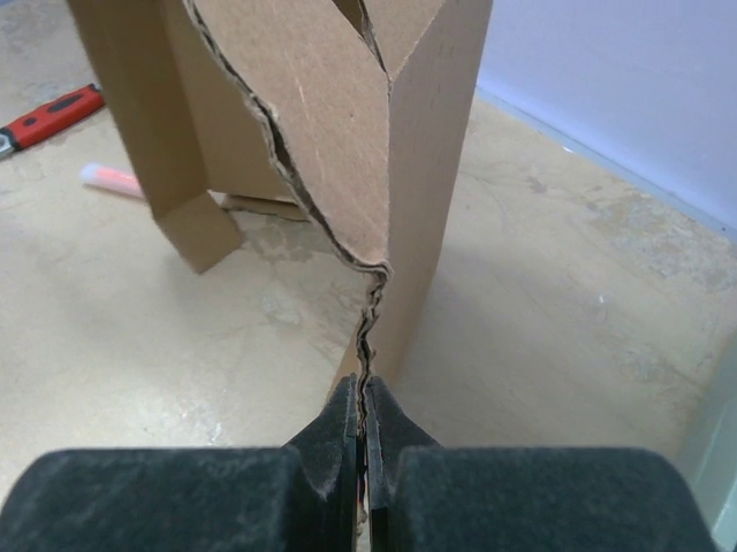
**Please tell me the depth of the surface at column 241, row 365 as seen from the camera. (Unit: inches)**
15.4 inches

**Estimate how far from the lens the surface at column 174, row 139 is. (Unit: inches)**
15.2 inches

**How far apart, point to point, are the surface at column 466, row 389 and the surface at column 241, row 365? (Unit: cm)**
17.6 centimetres

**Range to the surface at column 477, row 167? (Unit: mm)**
513 millimetres

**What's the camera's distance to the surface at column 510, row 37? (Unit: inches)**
21.6 inches

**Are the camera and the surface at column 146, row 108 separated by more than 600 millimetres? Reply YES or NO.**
NO

